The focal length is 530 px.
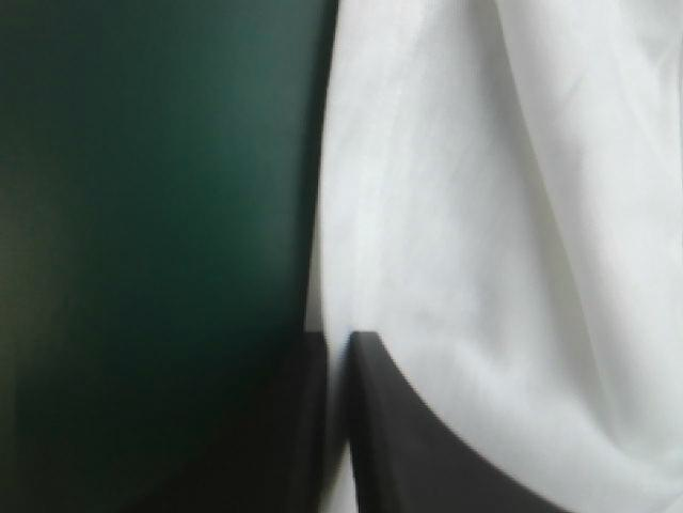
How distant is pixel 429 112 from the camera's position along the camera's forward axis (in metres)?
0.13

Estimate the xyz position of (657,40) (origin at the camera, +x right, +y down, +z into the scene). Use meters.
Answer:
(0.088, -0.052, 0.147)

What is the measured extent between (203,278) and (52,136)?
4.4 centimetres

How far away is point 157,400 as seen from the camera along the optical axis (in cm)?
12.2

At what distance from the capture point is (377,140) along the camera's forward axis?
0.13 metres

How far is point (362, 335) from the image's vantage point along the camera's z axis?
0.11 metres

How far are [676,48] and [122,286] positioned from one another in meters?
0.16

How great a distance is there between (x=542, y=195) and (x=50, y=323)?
0.401 feet

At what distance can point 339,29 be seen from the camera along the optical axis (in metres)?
0.12

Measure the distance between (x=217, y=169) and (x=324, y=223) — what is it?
0.091ft

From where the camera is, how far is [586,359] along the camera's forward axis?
143 millimetres

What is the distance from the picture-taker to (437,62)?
0.13m

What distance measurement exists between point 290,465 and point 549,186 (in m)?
0.10

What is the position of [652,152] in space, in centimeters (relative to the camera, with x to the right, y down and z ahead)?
(8.7, -2.1, 14.6)

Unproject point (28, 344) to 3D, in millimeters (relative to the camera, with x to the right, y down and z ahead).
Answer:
(-67, 25, 115)

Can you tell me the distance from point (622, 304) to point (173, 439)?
118 millimetres

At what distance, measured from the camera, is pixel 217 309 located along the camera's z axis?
0.12 m

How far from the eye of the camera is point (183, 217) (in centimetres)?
12.0
